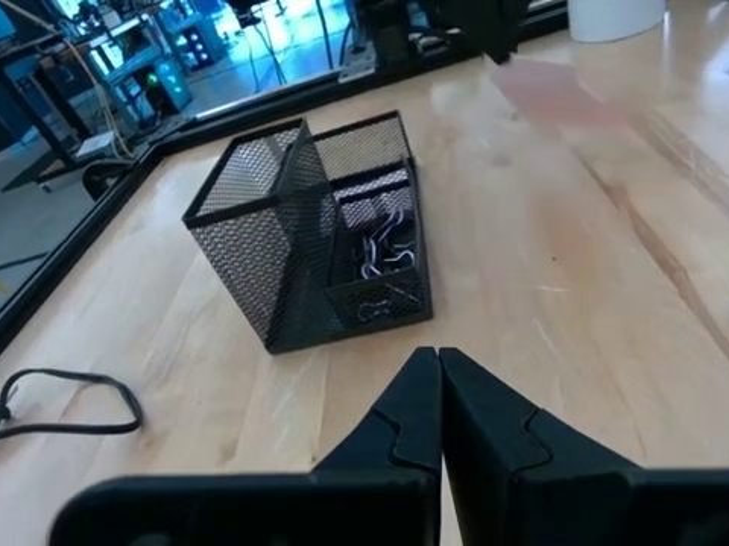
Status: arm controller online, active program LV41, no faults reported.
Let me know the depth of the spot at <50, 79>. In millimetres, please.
3537 millimetres or so.
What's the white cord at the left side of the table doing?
The cord at the left is black, not white, and it lies in a loop on the table.
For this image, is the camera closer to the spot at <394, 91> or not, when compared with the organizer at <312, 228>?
no
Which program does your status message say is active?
Program LV41
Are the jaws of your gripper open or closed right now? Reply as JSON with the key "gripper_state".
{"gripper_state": "closed"}
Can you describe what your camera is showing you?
A black mesh desk organizer with clips in it sits on a light wooden table in front of my black gripper, with a loop of black cord to the left and equipment in blue light in the background.
